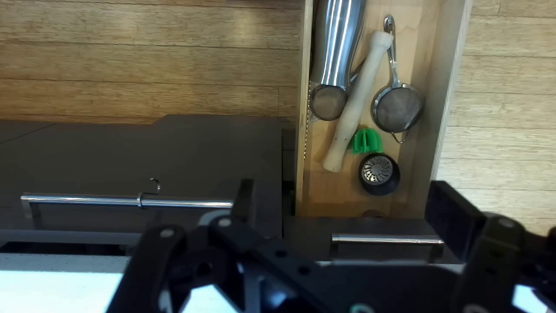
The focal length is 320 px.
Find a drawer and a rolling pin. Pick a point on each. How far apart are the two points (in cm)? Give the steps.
Drawer: at (431, 20), depth ≈ 58.8 cm
Rolling pin: at (381, 38), depth ≈ 56.5 cm
Offset in the image plane ≈ 10.9 cm
Depth offset = 58.8 - 56.5 = 2.3 cm
Straight-line distance = √(offset in the image plane² + depth offset²) = √(10.9² + 2.3²) = 11.1 cm
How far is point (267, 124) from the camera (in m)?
1.142
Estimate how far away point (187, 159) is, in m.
0.762
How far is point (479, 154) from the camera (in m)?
1.238
